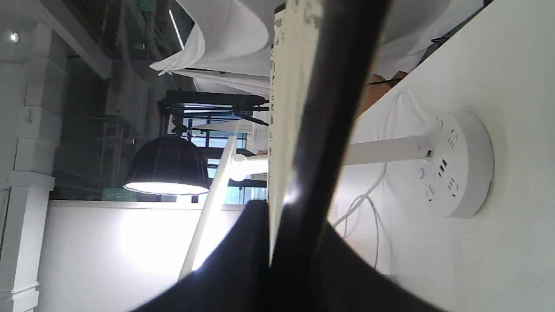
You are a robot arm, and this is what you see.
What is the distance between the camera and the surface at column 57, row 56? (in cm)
Roughly 395 centimetres.
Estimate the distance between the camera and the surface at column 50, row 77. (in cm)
Roughly 384 centimetres.
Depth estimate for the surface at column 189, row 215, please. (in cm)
Roughly 362 centimetres.
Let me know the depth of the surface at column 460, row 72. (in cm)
Roughly 55 centimetres.
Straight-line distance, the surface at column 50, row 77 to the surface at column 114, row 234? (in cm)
Roughly 166 centimetres.
